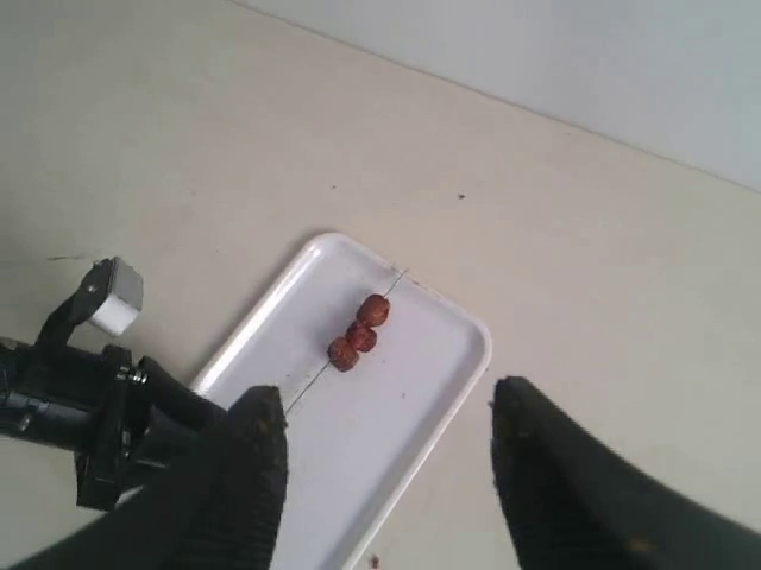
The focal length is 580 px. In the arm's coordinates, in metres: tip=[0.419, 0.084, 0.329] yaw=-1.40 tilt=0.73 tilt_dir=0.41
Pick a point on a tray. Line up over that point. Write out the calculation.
Tray: at (404, 416)
Going straight down, the gripper lands at: (463, 464)
Offset right in the image ≈ -0.045 m
Offset up in the image ≈ 0.035 m
Image right, in the arm's axes = (cos(yaw), sin(yaw)) = (cos(-1.40), sin(-1.40)) = (0.170, -0.985)
Image up, in the arm's axes = (-sin(yaw), cos(yaw)) = (0.985, 0.170)
Move = offset right × image right + offset up × image up = -0.045 × (0.170, -0.985) + 0.035 × (0.985, 0.170) = (0.027, 0.050) m
New position = tip + move = (0.419, 0.084) + (0.027, 0.050) = (0.446, 0.134) m
Length of the move = √(0.027² + 0.050²) = 0.057 m
Lined up to begin with (within 0.02 m)? 0.057 ≥ 0.02, so no
